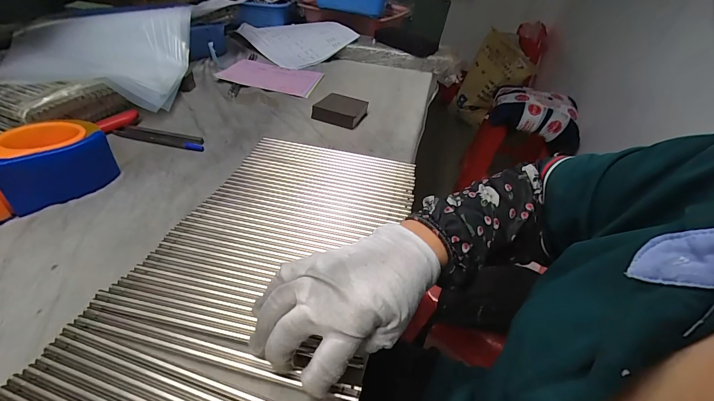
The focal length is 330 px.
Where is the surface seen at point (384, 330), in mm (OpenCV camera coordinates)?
(20, 92, 235)

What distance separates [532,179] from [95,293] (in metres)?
0.400

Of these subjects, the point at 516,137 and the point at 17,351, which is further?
the point at 516,137

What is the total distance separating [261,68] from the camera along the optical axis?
703mm

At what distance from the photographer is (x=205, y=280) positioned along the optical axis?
0.985 feet

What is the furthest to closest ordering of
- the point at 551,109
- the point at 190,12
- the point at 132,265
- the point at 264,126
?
the point at 551,109 → the point at 190,12 → the point at 264,126 → the point at 132,265

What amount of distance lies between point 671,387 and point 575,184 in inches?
6.89

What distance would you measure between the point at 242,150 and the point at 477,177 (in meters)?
1.262

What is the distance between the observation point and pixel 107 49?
0.538 metres

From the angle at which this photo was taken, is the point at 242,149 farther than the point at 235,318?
Yes

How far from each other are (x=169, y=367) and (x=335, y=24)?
0.810 m

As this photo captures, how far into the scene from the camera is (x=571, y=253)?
9.51 inches

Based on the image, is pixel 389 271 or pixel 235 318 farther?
pixel 235 318

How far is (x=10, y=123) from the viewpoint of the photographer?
42.1 cm

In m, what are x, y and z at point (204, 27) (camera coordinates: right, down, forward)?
(-0.311, -0.353, 0.675)

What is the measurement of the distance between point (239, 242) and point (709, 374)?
33.4 centimetres

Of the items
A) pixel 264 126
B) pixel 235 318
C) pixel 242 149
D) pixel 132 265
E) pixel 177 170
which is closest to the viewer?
pixel 235 318

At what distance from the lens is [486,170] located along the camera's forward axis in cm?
145.2

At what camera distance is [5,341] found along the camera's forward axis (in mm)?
247

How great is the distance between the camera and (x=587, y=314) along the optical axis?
176mm

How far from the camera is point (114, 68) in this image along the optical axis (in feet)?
1.781

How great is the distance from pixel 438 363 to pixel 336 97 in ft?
1.465

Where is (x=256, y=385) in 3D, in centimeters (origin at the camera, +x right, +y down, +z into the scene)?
(-7.4, 13.5, 24.2)
